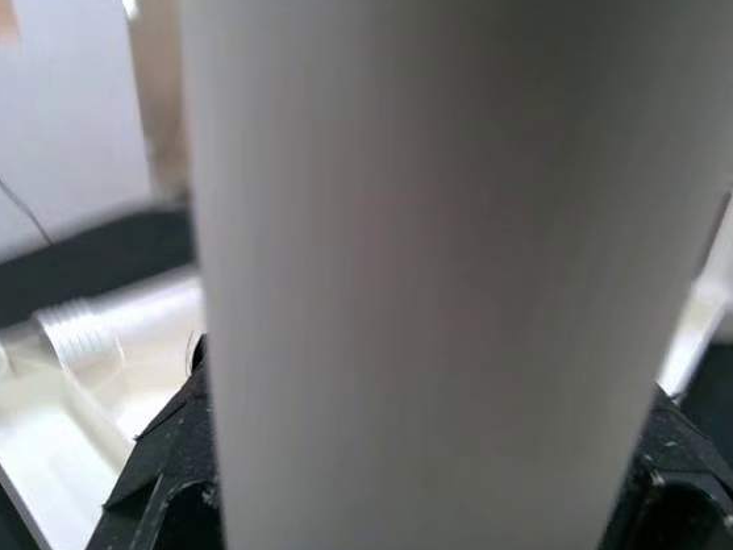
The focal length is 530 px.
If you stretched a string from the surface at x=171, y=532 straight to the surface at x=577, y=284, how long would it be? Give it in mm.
about 52 millimeters
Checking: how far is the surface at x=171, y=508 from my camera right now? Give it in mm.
about 61 millimeters
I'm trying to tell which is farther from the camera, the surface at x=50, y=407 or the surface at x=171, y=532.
the surface at x=50, y=407
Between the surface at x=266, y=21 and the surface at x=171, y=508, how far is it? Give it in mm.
about 53 millimeters
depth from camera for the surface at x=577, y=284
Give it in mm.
about 48 millimeters
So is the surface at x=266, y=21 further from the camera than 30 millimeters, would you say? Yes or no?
yes
